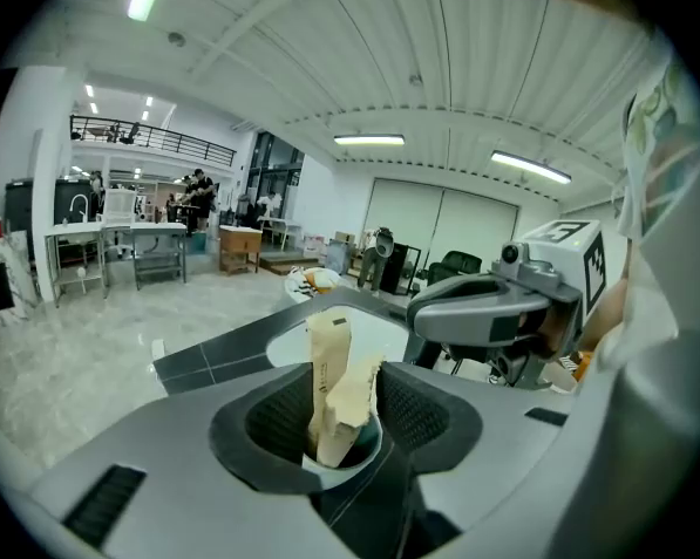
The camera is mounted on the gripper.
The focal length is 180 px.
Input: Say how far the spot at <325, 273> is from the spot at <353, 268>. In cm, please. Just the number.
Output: 245
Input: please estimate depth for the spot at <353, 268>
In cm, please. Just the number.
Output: 479
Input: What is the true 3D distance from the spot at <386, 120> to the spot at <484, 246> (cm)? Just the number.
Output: 346
